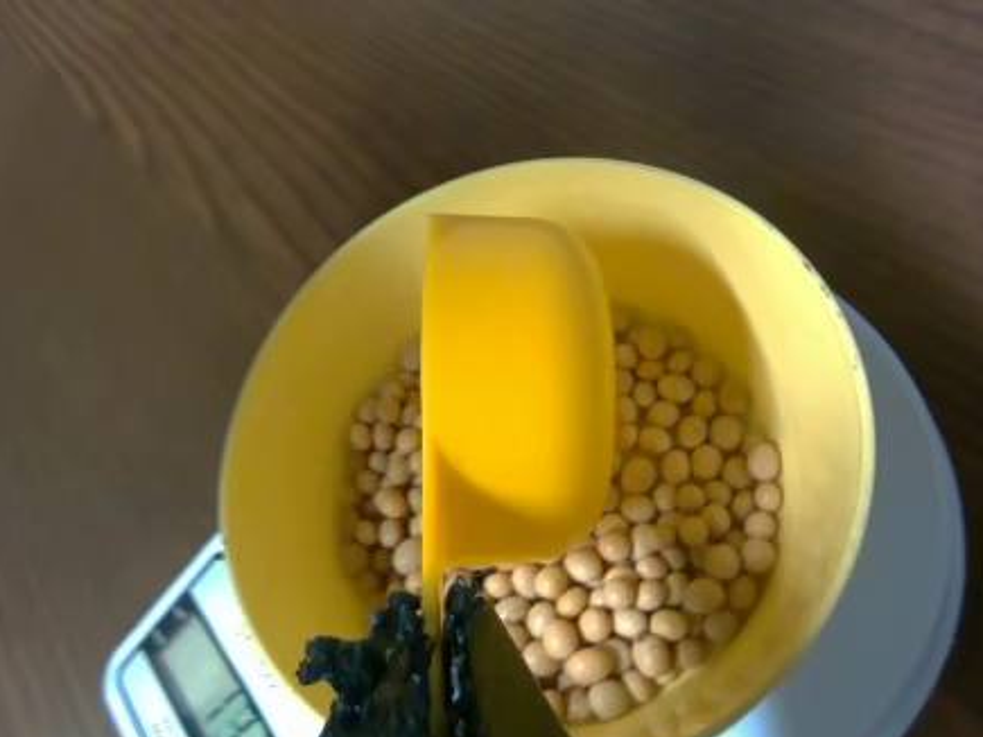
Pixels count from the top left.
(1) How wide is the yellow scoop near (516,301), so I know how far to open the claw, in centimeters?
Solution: Just about 2.9 centimeters.
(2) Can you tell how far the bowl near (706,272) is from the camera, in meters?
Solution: It's roughly 0.143 meters from the lens.
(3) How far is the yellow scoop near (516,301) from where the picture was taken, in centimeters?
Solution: The camera is 10.9 centimeters from the yellow scoop near (516,301).
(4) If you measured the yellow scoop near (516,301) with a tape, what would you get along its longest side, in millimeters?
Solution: It measures roughly 55 millimeters.
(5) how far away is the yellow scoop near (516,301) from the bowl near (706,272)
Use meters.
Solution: About 0.054 meters.
